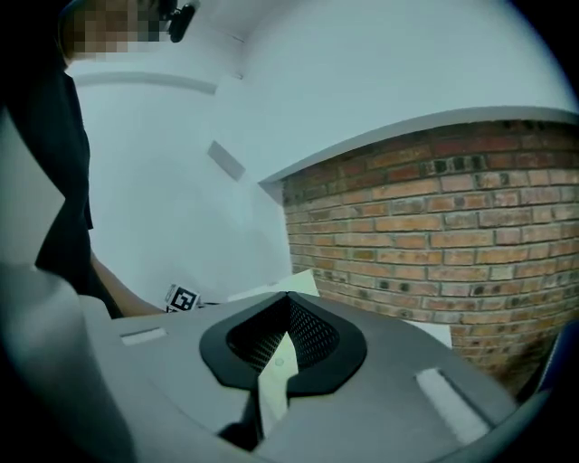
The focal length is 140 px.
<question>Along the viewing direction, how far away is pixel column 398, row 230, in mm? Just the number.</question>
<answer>409</answer>
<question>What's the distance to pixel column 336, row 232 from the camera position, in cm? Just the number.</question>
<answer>58.9</answer>
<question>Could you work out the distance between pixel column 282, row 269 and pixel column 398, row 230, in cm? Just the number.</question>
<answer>62.1</answer>
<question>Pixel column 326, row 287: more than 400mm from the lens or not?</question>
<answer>Yes</answer>
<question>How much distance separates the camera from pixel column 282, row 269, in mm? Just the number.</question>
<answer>793</answer>
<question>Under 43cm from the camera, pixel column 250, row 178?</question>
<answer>No</answer>
